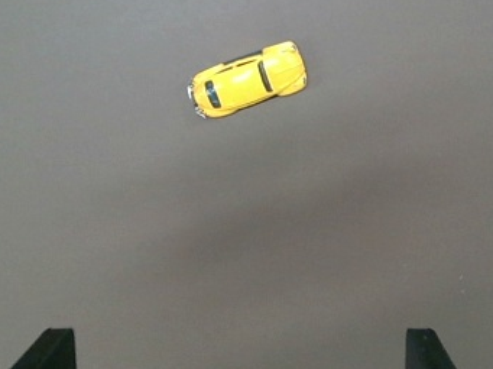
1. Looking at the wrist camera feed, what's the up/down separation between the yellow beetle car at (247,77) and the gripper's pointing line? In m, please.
0.076m up.
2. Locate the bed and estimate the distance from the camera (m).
No bed visible.
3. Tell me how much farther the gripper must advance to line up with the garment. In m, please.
Not in view.
